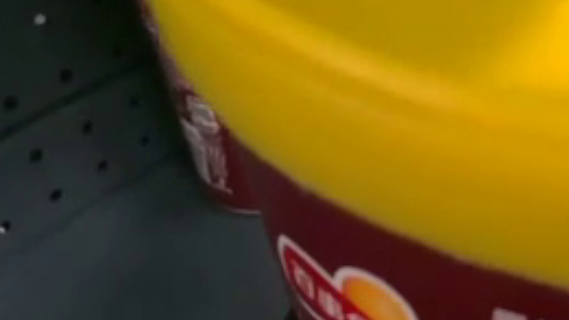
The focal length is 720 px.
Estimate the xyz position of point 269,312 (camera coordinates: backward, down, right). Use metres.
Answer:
(-0.315, 0.067, -0.006)

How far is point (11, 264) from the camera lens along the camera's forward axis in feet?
1.089

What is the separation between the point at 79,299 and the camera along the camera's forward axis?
0.321 metres

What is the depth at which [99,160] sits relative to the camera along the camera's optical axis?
13.87 inches

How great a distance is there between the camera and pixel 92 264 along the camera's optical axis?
1.094 ft

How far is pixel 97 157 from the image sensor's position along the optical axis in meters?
0.351

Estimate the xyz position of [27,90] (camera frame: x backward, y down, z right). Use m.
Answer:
(-0.318, -0.026, -0.100)

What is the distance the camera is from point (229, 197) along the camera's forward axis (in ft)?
1.124

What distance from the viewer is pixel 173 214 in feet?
1.162

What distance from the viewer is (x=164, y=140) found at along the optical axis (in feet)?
1.219

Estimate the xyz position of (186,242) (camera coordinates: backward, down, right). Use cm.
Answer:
(-34.3, 3.9, -4.4)

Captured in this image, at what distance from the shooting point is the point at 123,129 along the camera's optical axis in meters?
0.355
